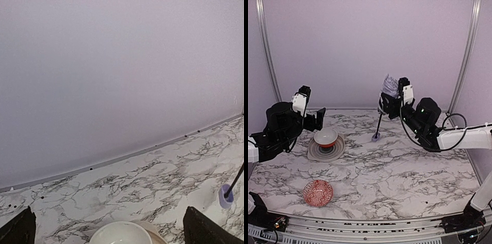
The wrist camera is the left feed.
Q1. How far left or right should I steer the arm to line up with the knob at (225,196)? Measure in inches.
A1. Right 9.6 in.

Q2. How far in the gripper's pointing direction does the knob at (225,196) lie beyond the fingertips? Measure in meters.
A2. About 0.145 m.

